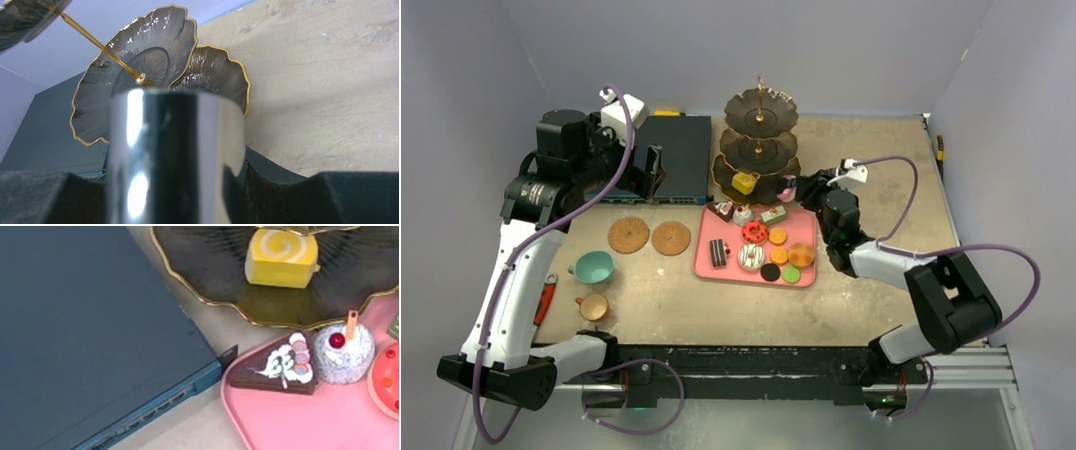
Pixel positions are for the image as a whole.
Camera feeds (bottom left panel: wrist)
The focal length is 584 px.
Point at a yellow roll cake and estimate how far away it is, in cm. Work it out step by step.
Location: (282, 257)
Edges: (247, 256), (317, 262)
Apparent size = √((317 - 247)² + (262 - 256)²) = 70 px
Physical size ≈ 5.8 cm
Distance from the camera = focal length · physical size / apparent size = 584 · 5.8 / 70 = 48.4 cm
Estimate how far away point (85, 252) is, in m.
0.49
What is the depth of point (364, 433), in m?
0.49
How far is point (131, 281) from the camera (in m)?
0.48
